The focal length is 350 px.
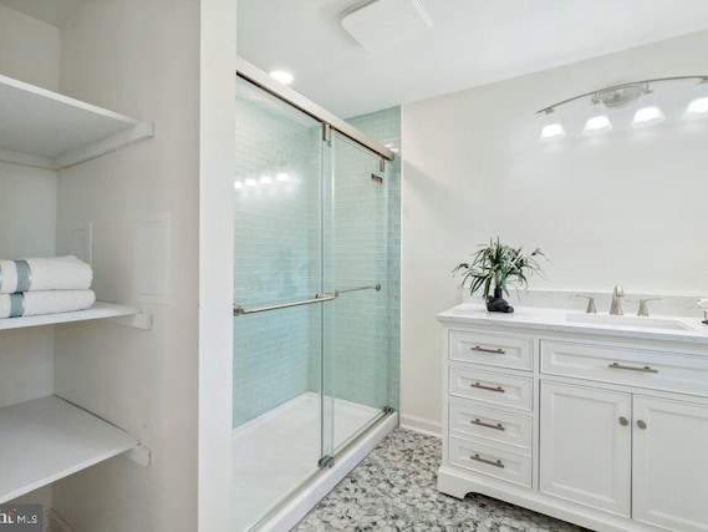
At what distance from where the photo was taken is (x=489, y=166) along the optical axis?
2238 mm

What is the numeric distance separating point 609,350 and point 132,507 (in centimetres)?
190

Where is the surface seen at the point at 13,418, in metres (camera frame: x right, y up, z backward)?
(-1.22, -0.54, -1.25)

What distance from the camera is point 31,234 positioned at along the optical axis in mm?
1403

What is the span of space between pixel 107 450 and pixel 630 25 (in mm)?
2782

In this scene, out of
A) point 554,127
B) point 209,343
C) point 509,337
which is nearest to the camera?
point 209,343

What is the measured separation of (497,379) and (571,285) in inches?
30.5

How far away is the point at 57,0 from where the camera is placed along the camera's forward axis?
130 centimetres

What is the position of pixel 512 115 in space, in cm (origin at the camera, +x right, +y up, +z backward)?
(98, 94, -217)

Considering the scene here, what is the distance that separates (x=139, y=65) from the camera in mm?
1163

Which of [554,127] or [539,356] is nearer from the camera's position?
[539,356]

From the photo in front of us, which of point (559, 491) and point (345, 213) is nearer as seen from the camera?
point (559, 491)

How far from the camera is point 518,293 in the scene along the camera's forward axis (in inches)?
82.7

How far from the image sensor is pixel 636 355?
4.68ft

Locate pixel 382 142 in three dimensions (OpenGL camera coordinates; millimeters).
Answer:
(216, 927, -2620)

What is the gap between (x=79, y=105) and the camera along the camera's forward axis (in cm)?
95

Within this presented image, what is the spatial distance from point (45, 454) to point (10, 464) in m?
0.07

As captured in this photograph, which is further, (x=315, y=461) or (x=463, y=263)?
(x=463, y=263)

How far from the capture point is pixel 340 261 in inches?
84.4

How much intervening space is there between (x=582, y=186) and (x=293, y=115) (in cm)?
165

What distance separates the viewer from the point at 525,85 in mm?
2126

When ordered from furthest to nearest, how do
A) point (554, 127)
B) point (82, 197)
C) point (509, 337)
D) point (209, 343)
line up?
point (554, 127) → point (509, 337) → point (82, 197) → point (209, 343)

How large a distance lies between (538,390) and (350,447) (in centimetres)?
112
